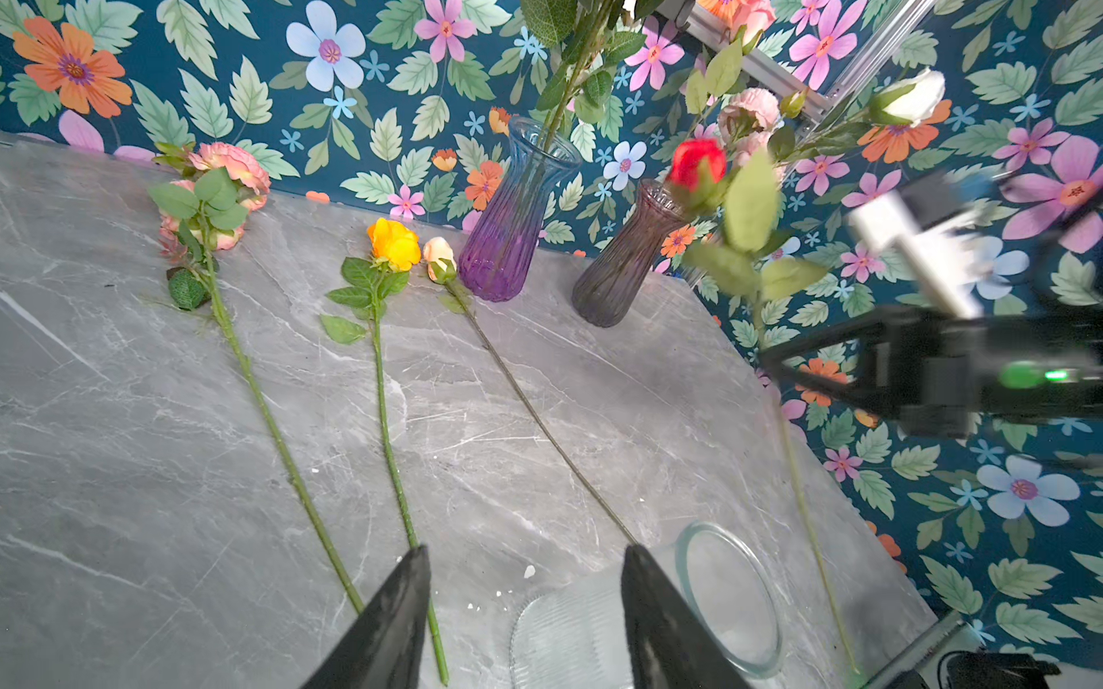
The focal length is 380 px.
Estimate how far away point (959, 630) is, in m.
0.56
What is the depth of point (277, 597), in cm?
27.8
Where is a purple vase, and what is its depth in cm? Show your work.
Position in the image: (496, 256)
Edges: (473, 292), (542, 150)
Size in the image = sqrt((542 - 473)^2 + (292 - 150)^2) = 158 px
Real size ≈ 21.2 cm
Depth = focal length * real size / size in the image = 380 * 21.2 / 158 = 51.0 cm
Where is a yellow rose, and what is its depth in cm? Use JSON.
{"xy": [396, 247], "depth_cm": 51.6}
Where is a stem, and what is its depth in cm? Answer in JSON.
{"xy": [377, 343], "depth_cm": 45.0}
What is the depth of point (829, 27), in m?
0.65
